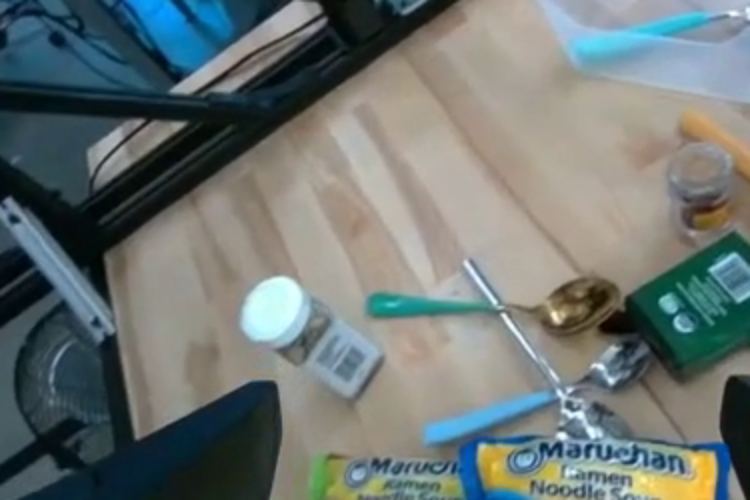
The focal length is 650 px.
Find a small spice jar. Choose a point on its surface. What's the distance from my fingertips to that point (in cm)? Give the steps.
Where the fingertips would meet: pixel (518, 415), depth ≈ 10.9 cm
Small spice jar: pixel (291, 321), depth ≈ 39.7 cm
Forward = object depth - fingertip depth = 39.7 - 10.9 = 28.8 cm
Right of the fingertips ≈ -11.0 cm
Down from the fingertips ≈ -0.8 cm
Distance = sqrt(forward^2 + right^2 + down^2) = sqrt(28.8^2 + (-11.0)^2 + (-0.8)^2) = 30.8 cm
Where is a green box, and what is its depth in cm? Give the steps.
Location: (713, 305)
Opposite edges: (686, 261), (738, 347)
Size in pixels = sqrt((738 - 686)^2 + (347 - 261)^2) = 100 px
Physical size ≈ 6.0 cm
Distance from the camera = focal length * physical size / size in pixels = 650 * 6.0 / 100 = 39.0 cm
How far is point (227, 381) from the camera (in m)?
0.533
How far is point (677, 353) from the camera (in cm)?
37.3
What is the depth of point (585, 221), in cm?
47.6
